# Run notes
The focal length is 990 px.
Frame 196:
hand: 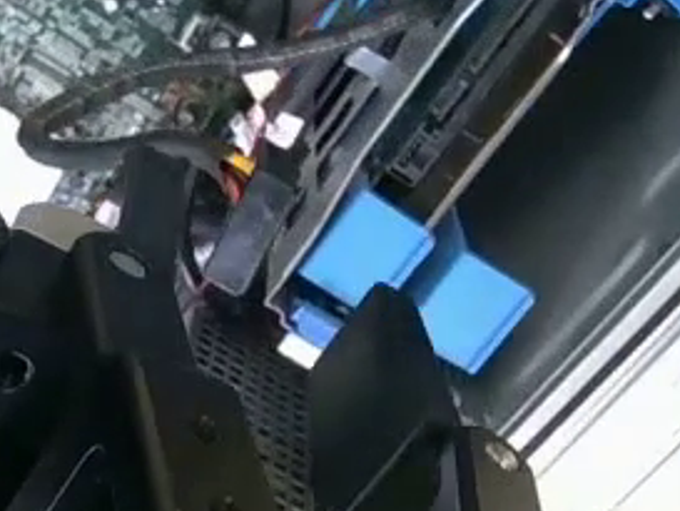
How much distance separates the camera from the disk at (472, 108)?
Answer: 22.7 cm.
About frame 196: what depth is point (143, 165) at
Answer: 14.4 cm.
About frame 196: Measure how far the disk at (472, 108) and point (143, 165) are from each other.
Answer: 10.3 cm.
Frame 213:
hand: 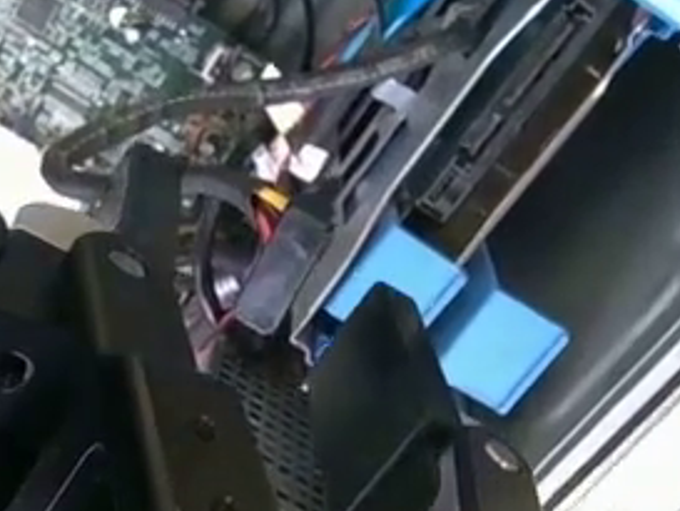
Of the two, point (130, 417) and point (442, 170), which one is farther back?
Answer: Point (442, 170).
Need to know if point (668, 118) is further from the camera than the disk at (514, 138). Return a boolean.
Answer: True
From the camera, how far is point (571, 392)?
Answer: 24.9 cm.
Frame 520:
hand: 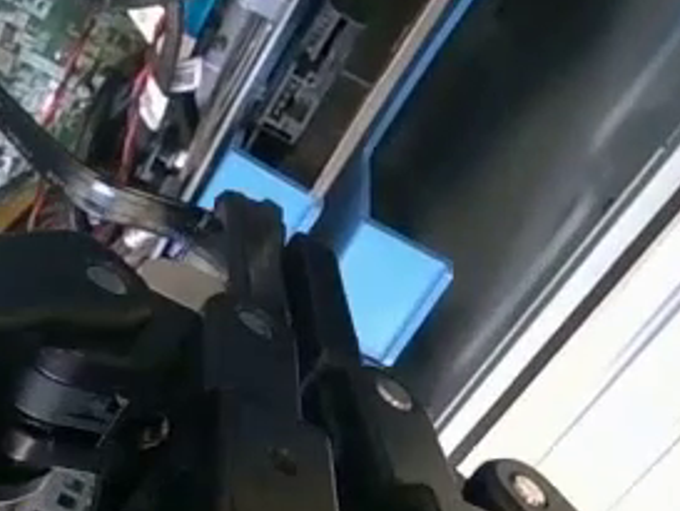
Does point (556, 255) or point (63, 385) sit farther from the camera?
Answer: Point (556, 255).
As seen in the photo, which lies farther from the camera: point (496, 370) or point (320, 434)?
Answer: Point (496, 370).
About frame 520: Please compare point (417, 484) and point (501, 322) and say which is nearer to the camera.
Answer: Point (417, 484).
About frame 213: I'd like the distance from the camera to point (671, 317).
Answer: 23.3 cm.
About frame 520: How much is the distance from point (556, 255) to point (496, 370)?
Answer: 2.5 cm.
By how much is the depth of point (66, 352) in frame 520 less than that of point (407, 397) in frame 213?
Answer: 3.0 cm.
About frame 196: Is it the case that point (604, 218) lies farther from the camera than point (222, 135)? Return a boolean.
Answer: False
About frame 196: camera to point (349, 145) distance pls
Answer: 24.8 cm.
